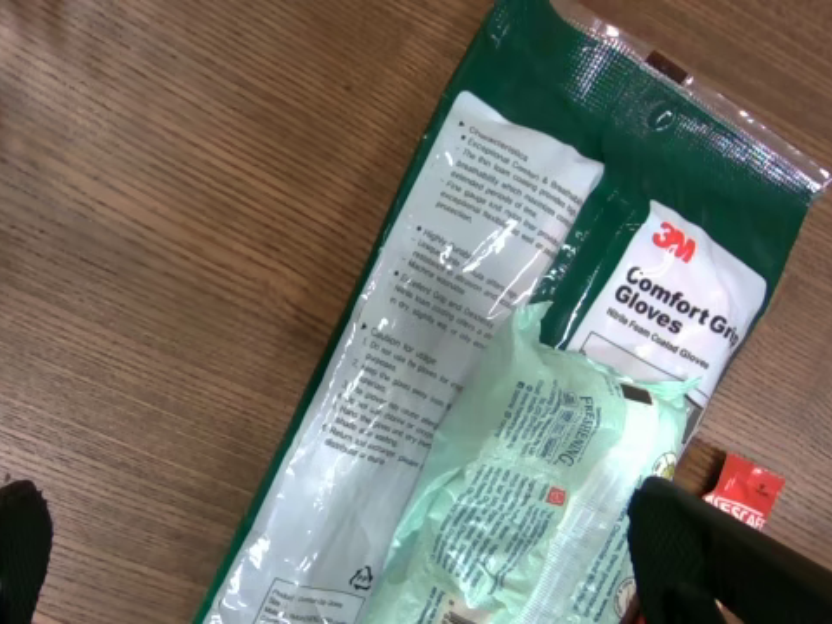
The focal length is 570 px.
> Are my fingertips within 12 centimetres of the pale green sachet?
yes
